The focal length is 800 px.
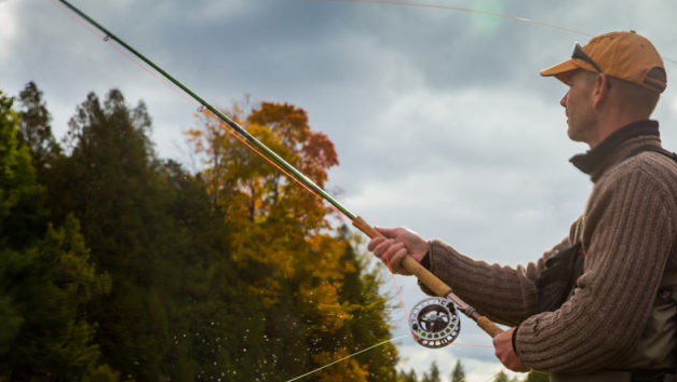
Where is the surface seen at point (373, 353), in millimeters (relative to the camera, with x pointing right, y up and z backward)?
(569, -2675, -12986)

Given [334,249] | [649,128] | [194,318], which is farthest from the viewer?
[194,318]

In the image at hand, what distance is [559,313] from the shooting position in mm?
2518

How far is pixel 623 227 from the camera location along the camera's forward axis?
2.48 m

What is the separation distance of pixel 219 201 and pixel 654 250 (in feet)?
69.9

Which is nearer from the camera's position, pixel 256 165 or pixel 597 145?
pixel 597 145

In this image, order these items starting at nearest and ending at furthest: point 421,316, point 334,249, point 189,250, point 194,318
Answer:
point 421,316
point 334,249
point 194,318
point 189,250

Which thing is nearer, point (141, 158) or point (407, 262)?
point (407, 262)

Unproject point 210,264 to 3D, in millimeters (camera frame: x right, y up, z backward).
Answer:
(-3660, -2130, -23079)

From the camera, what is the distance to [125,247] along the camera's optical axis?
25.5m

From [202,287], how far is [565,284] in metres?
20.8

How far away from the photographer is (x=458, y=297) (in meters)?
3.69

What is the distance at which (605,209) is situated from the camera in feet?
8.54

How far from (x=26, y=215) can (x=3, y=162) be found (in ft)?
5.79

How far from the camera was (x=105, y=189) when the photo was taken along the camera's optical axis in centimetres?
2637

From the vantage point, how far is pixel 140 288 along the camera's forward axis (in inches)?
974

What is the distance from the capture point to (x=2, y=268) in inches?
855

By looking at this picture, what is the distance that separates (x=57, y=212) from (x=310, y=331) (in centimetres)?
1609

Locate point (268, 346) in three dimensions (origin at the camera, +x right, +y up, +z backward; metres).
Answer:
(-1.25, -2.80, -14.32)

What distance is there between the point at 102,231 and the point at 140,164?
290 centimetres

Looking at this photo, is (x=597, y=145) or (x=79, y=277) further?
(x=79, y=277)

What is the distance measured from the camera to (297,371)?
12.9m

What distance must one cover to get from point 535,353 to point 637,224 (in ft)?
1.76
